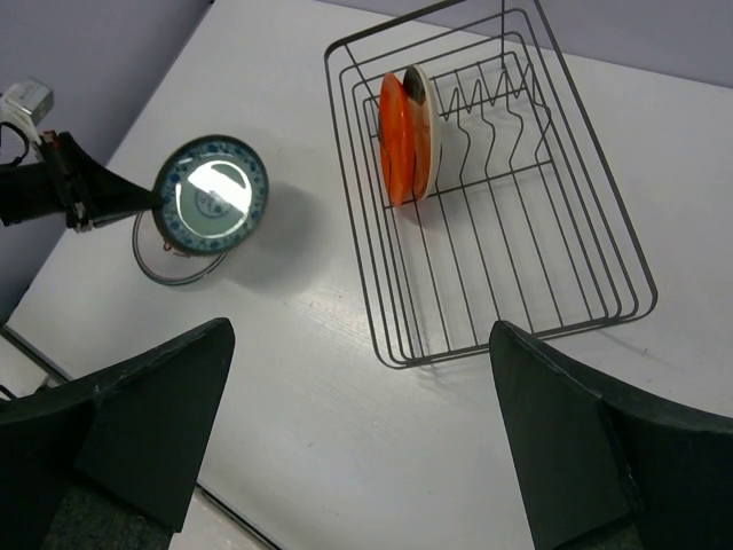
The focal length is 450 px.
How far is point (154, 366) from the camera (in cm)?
10.0
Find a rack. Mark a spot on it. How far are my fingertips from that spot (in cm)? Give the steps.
Where the fingertips would meet: at (359, 329), depth ≈ 14.9 cm
Rack: at (522, 237), depth ≈ 52.5 cm
Forward = object depth - fingertip depth = 52.5 - 14.9 = 37.6 cm
Right of the fingertips ≈ 17.6 cm
Down from the fingertips ≈ -5.9 cm
Distance = √(forward² + right² + down²) = √(37.6² + 17.6² + (-5.9)²) = 41.9 cm
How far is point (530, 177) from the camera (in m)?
0.544
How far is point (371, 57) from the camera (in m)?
0.662
